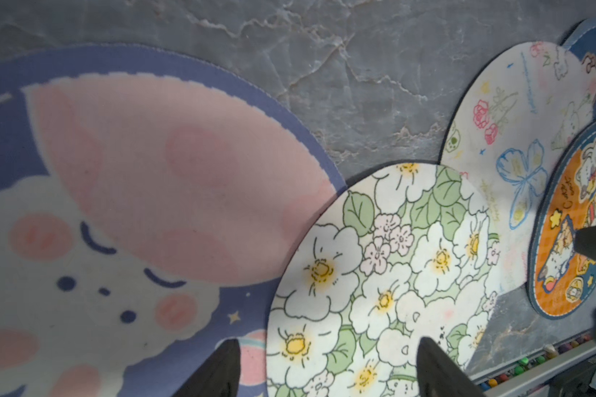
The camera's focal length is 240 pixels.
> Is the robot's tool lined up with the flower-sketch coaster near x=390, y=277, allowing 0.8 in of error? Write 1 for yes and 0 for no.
0
